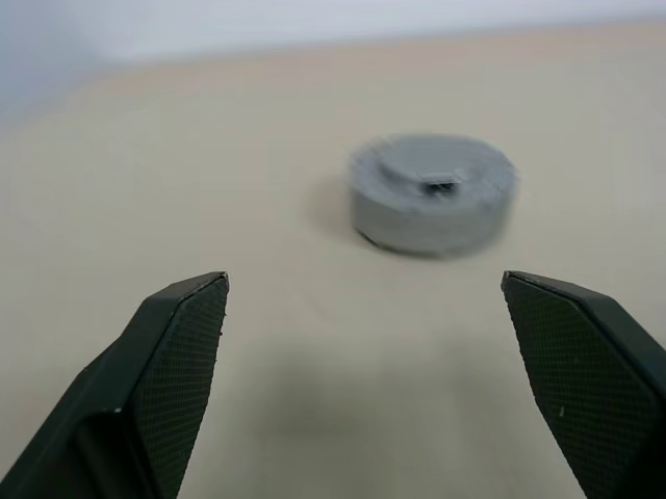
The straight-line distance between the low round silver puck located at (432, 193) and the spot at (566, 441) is 0.14 m.
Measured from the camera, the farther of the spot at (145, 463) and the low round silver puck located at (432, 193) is the low round silver puck located at (432, 193).
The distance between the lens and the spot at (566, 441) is 0.08 m.
